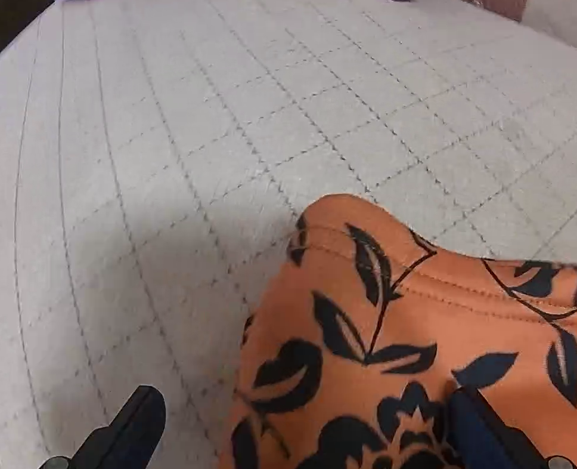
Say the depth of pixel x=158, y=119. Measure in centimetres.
19.5 centimetres.

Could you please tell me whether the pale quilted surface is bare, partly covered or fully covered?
Partly covered

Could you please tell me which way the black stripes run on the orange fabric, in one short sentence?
The orange fabric has a black leafy pattern rather than stripes.

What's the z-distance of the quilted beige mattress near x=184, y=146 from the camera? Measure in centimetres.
18.1 centimetres.

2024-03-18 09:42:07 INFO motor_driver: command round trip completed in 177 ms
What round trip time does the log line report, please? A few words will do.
177 ms

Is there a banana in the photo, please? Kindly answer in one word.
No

